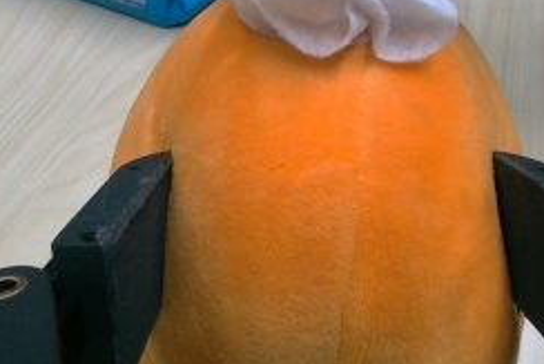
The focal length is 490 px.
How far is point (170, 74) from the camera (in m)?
0.095
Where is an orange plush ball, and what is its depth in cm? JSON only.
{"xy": [337, 315], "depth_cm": 6.9}
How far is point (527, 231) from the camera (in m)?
0.079
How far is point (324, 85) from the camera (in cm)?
7.9
